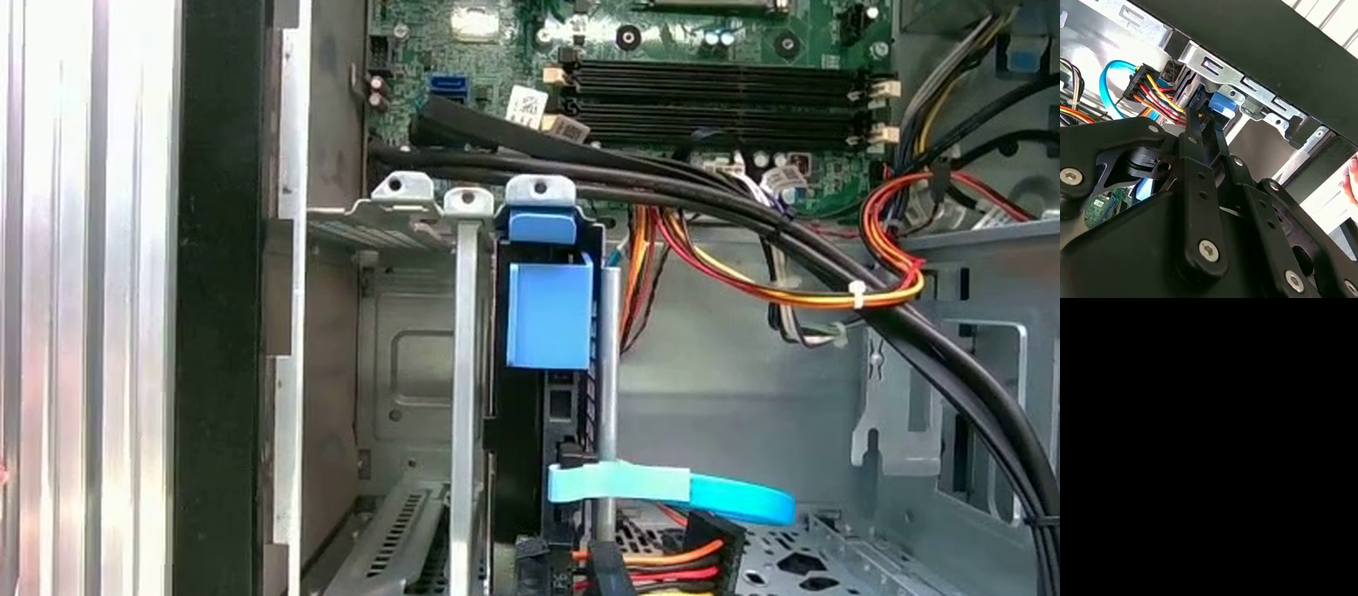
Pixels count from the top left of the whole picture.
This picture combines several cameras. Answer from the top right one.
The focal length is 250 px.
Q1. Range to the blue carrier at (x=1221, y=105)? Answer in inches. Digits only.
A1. 6.0

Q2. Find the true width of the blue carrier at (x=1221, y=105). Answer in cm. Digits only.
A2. 1.1

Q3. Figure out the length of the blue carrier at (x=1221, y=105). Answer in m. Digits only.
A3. 0.017

